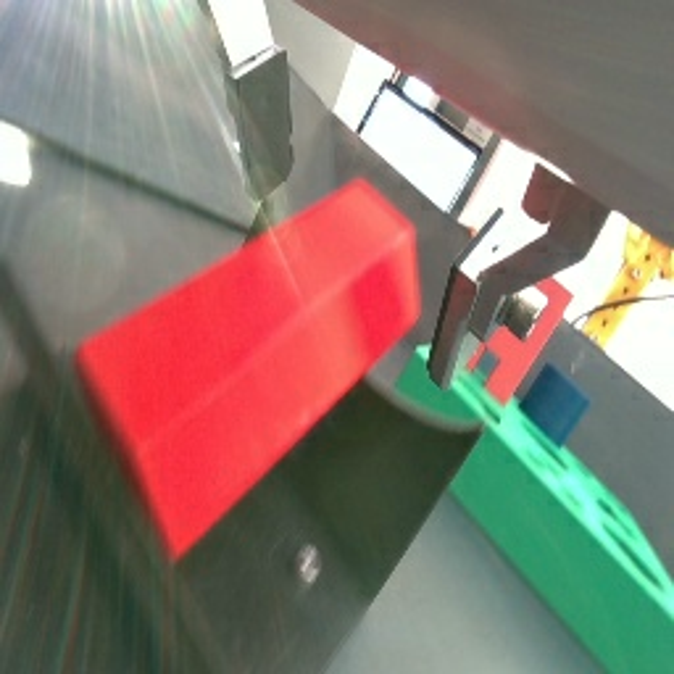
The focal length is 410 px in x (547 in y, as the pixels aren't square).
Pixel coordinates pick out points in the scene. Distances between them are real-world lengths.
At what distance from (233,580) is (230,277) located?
70 mm

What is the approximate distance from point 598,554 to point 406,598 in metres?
0.161

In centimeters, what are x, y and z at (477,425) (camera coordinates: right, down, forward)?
(5.2, 2.3, 14.5)

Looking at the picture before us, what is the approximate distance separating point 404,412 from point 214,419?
8.0 cm

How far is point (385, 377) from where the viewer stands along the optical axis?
0.409 m

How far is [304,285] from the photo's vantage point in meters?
0.117

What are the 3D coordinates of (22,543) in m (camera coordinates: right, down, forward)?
(-0.078, 0.039, 0.103)

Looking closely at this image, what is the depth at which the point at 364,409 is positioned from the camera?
0.529 feet

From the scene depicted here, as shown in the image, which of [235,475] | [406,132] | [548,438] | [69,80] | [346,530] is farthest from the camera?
[406,132]

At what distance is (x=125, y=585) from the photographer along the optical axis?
11.1cm

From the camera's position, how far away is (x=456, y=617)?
0.663ft

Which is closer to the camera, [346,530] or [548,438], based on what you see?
[346,530]

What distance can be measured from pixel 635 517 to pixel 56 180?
60.4cm

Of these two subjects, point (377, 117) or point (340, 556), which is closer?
point (340, 556)

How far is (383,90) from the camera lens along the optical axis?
7.332ft

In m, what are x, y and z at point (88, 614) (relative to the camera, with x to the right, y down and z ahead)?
(-0.060, 0.052, 0.101)

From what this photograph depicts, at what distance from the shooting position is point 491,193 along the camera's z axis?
1982mm

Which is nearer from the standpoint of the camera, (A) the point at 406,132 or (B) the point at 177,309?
(B) the point at 177,309

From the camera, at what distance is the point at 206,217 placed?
0.395 meters

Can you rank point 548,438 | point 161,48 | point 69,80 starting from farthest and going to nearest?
point 548,438, point 161,48, point 69,80

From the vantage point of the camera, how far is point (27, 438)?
0.123 meters

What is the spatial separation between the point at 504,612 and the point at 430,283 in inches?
15.62

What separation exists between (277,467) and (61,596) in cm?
9.1
